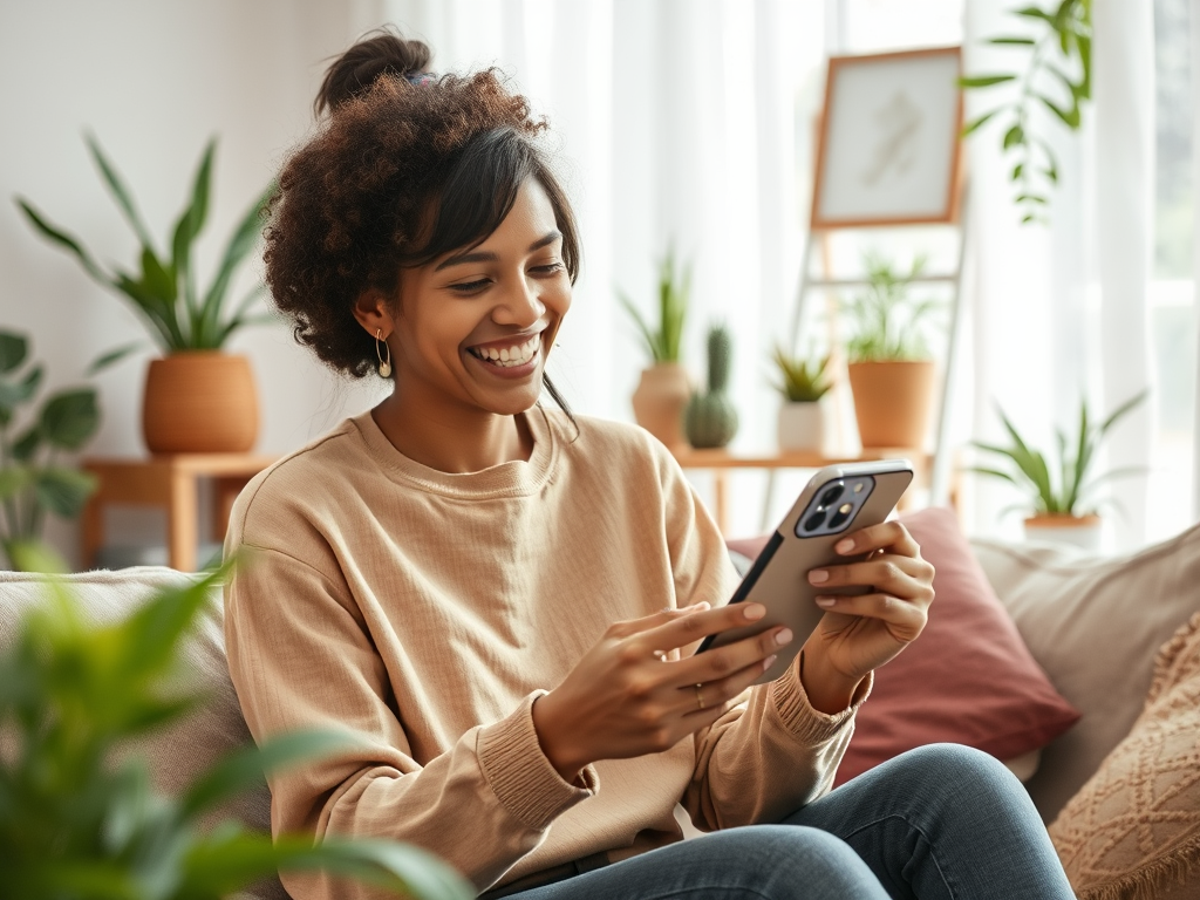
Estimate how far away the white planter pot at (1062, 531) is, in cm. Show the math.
Edges: (1024, 531), (1100, 531)
Real size ≈ 14.2 cm
Apparent size = 1100 - 1024 = 76 px
Focal length ≈ 1390 px
Distance = focal length × real size / apparent size = 1390 × 14.2 / 76 = 259.7 cm
